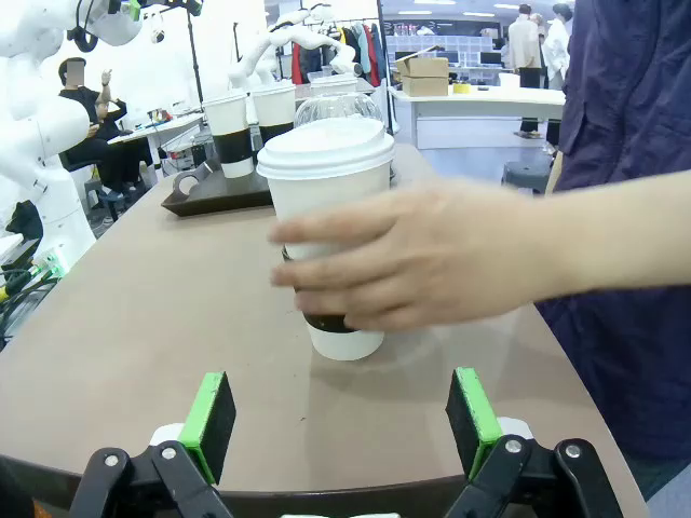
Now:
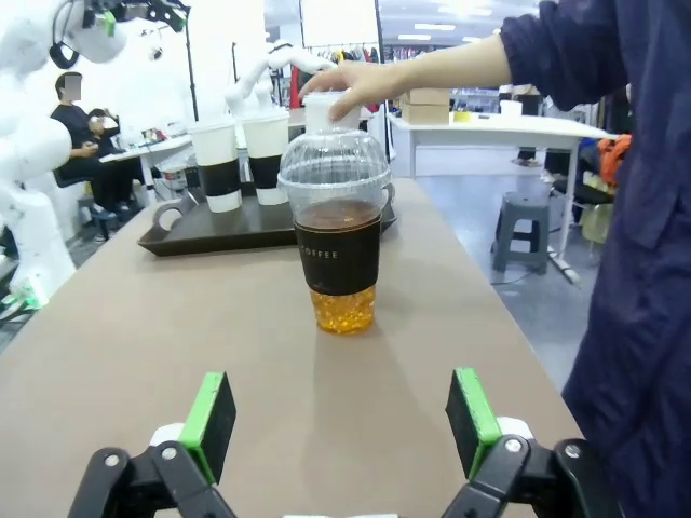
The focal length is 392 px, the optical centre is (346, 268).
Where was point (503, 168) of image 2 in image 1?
[507, 141]
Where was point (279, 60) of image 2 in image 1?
[280, 39]
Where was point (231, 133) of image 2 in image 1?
[242, 105]
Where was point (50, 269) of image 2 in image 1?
[72, 239]
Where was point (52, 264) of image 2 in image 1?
[74, 235]
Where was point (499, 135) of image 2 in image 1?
[498, 106]
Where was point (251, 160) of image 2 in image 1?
[261, 129]
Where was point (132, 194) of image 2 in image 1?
[138, 176]
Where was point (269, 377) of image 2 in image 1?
[287, 300]
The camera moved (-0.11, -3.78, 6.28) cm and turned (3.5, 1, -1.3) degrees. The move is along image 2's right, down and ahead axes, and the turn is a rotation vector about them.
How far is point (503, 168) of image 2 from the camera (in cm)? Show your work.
Match in image 1: (507, 141)
Lens distortion: too large to triangulate
Depth ≈ 430.5 cm
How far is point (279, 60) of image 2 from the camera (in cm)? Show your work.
Match in image 1: (280, 39)
Lens distortion: too large to triangulate
Depth ≈ 192.4 cm
